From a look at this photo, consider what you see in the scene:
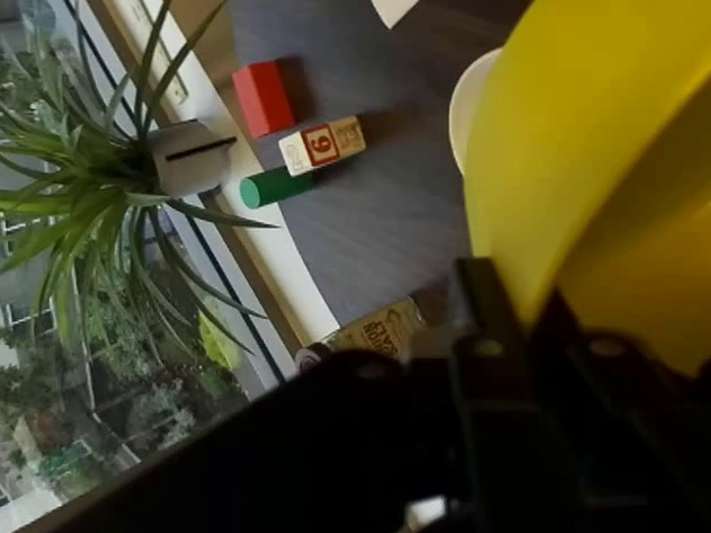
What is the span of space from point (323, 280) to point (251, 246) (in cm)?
40.2

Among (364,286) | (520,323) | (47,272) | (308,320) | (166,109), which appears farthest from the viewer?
(166,109)

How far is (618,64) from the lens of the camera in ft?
0.413

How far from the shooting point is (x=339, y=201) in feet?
2.318

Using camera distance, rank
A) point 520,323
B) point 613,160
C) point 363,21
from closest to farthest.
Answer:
point 613,160
point 520,323
point 363,21

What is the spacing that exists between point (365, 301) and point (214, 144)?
47.3cm

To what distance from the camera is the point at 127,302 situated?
106.9cm

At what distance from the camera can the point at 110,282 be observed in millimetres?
1054

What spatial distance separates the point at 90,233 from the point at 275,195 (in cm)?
42.3

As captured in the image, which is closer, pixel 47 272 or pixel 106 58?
pixel 47 272

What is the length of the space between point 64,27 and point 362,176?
85.7cm

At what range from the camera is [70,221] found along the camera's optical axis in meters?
0.997

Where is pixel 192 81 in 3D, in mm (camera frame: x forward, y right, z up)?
(1149, -230, 261)

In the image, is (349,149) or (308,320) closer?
(349,149)

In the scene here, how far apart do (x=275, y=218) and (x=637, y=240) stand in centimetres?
81.8

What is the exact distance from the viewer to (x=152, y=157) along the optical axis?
105.6 cm

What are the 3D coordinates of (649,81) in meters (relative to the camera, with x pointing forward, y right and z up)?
(0.116, 0.042, 0.026)

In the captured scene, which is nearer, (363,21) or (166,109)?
(363,21)

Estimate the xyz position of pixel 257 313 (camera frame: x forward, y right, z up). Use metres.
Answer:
(1.171, -0.139, -0.066)

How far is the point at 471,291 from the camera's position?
0.495 ft

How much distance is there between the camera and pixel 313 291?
3.559 feet

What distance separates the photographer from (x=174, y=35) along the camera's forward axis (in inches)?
45.42

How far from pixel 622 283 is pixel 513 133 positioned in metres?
0.099
